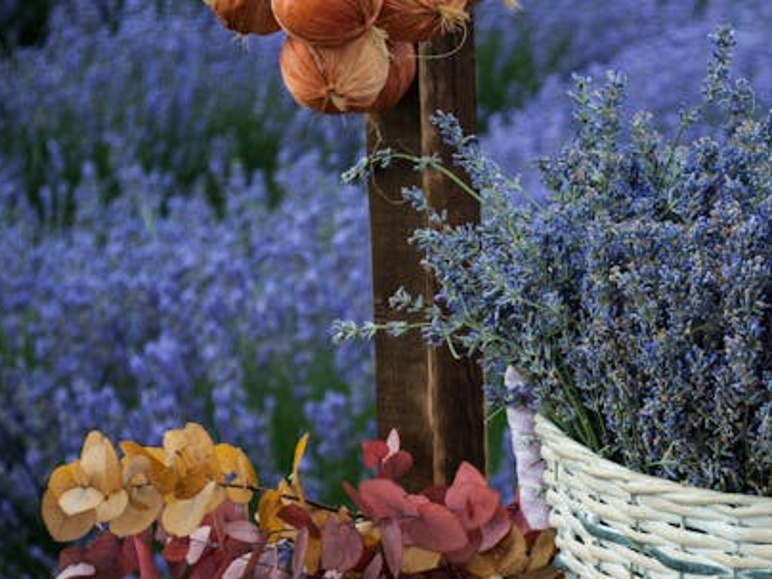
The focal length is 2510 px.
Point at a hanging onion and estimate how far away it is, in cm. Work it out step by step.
Pixel: (337, 73)
Endpoints: (281, 77), (390, 67)
Apparent size = sqrt((390 - 281)^2 + (77 - 67)^2) = 109 px
True size ≈ 6.4 cm
Depth = focal length * true size / apparent size = 2510 * 6.4 / 109 = 147.4 cm
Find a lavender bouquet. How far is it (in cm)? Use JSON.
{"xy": [767, 281], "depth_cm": 126.9}
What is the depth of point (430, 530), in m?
1.47
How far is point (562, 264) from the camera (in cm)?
136.5
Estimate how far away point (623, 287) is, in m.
1.29
